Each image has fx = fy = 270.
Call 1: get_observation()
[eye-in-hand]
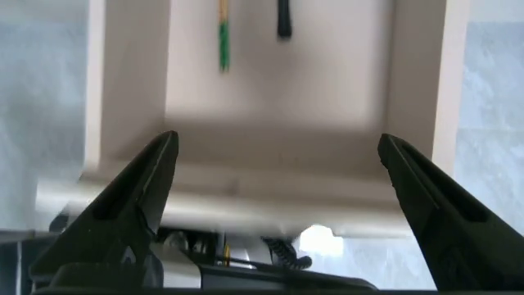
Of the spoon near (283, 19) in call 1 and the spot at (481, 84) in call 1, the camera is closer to the spoon near (283, 19) in call 1.
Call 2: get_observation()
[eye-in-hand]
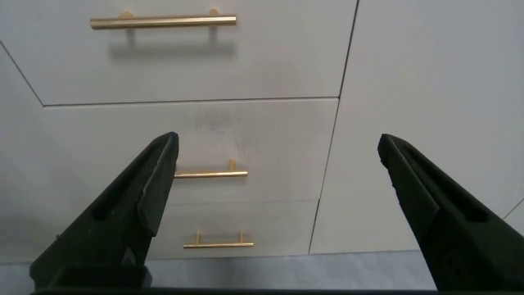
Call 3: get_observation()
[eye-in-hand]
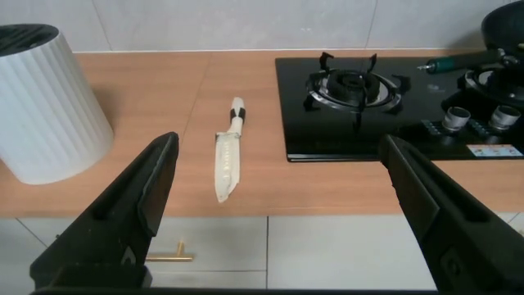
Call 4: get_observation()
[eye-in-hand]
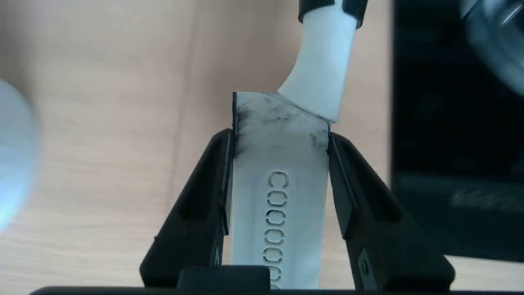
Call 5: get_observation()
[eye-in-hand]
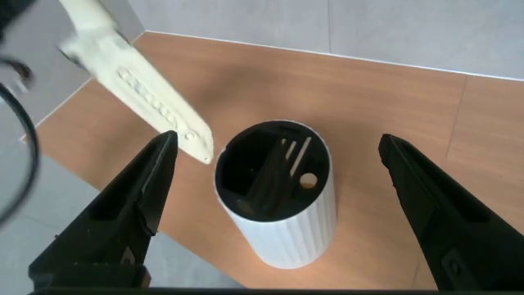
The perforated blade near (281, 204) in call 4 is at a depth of 132 millimeters.
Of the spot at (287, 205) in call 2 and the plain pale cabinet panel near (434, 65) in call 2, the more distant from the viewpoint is the spot at (287, 205) in call 2.
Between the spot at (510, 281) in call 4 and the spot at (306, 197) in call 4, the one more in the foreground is the spot at (306, 197) in call 4.
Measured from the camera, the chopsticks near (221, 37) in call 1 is 417 millimeters away.
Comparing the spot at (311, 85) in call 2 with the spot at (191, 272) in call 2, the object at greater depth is the spot at (191, 272) in call 2.
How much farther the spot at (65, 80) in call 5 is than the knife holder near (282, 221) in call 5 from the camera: 609 millimeters.
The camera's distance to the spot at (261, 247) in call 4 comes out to 137 millimeters.
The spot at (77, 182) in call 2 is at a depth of 447 millimeters.
